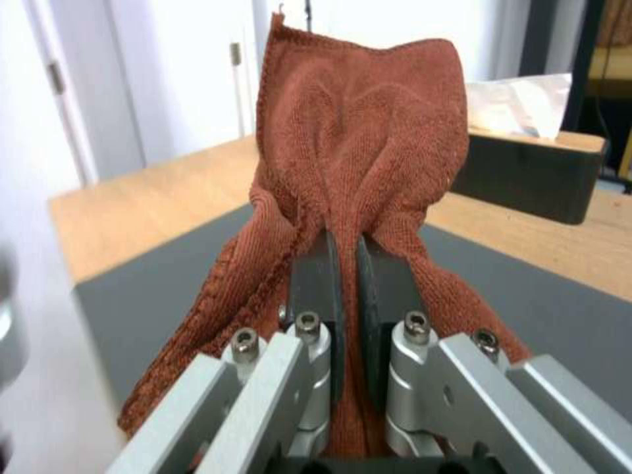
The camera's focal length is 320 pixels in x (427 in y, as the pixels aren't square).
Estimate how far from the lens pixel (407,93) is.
About 15.8 centimeters.
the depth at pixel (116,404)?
Looks like 25.8 centimeters.
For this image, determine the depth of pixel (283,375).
That's 7.0 centimeters.
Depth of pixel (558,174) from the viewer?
Maybe 42.5 centimeters.
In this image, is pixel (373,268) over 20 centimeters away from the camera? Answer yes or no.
No
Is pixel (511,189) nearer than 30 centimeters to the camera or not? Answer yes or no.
No
